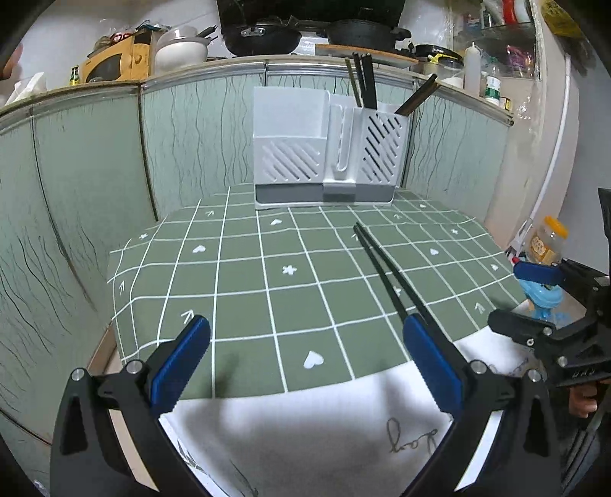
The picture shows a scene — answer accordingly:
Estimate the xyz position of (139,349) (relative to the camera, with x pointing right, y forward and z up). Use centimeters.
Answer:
(-14.6, 15.7, -8.5)

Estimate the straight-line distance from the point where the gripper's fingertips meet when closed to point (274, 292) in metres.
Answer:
0.085

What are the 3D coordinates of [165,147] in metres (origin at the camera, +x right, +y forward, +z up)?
(-0.472, 0.635, 0.358)

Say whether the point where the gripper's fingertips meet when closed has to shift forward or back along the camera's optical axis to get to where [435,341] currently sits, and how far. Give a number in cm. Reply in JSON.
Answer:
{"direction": "back", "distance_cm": 5.2}

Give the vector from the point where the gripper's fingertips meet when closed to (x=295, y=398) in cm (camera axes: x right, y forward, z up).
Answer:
(-0.6, 0.2, -6.0)

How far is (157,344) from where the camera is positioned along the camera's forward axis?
0.150 metres

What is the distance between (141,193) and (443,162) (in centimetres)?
105.3

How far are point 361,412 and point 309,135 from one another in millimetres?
328

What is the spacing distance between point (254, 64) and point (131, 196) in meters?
0.577

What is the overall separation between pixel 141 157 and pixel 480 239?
990mm

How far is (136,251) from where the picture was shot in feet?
0.793

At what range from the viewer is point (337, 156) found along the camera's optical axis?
0.328m

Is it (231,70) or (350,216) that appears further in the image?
(231,70)

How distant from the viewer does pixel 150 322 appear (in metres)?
0.165

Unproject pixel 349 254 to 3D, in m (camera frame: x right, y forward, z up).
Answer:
(0.050, 0.265, -0.001)

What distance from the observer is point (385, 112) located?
294 mm

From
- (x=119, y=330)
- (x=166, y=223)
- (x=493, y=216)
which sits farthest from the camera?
(x=493, y=216)

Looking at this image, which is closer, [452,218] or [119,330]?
[119,330]

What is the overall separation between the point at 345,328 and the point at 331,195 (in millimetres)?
234

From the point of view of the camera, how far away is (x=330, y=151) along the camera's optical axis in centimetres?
32.2

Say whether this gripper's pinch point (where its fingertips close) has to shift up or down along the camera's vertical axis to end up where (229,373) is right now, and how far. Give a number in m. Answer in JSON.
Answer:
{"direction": "down", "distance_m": 0.049}

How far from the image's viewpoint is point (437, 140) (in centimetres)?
60.3

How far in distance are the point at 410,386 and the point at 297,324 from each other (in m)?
0.102

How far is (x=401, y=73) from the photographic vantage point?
0.503 metres

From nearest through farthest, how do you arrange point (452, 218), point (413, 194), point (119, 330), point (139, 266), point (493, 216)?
point (119, 330), point (139, 266), point (452, 218), point (413, 194), point (493, 216)

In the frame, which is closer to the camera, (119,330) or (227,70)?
(119,330)

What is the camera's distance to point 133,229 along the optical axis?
655mm
